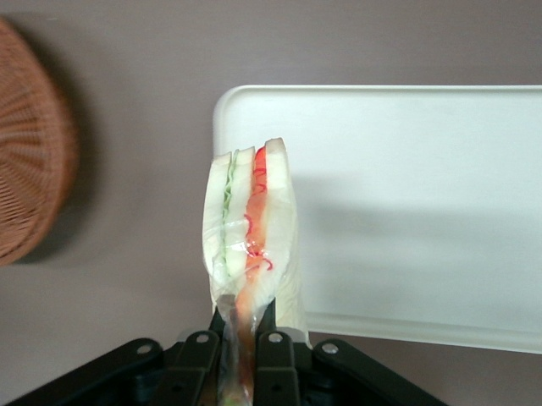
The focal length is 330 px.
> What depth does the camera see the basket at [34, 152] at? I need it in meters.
0.371 meters
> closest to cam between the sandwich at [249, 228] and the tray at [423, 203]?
the sandwich
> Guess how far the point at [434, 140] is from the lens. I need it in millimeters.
319 millimeters
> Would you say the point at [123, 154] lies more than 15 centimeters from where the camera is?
yes
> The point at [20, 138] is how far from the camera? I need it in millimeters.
372 millimeters
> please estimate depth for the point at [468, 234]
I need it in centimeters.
33.2 centimeters
